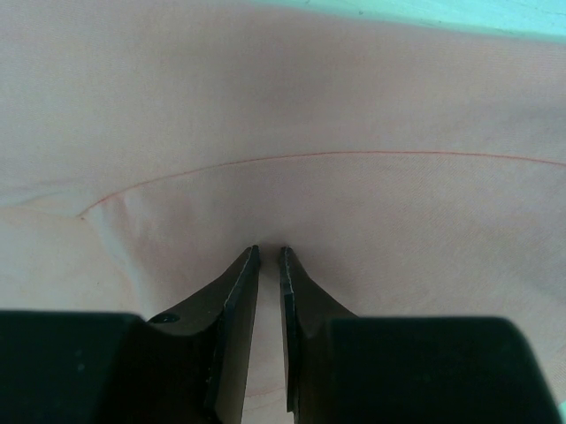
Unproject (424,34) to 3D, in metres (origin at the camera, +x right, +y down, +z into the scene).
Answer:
(0.047, -0.061, 0.114)

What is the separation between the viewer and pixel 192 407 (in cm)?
5.5

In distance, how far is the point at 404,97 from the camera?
0.122 metres

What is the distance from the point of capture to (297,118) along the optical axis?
0.421ft

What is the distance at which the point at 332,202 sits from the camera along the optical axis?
13.9 cm

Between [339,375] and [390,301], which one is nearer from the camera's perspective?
[339,375]

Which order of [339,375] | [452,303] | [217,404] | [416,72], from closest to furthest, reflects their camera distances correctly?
[339,375], [217,404], [416,72], [452,303]

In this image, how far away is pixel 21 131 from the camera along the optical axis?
0.449 feet

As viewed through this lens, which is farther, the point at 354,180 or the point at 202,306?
the point at 354,180

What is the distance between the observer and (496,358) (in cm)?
3.2

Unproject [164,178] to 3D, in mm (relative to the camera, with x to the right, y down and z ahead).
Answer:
(-48, -15, 139)

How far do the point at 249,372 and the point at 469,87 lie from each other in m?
0.155

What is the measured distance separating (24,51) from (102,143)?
0.041 metres

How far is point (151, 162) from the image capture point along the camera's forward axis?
137mm

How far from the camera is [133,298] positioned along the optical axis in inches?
6.34

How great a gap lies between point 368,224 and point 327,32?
2.86 inches

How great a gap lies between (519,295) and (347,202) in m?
0.085
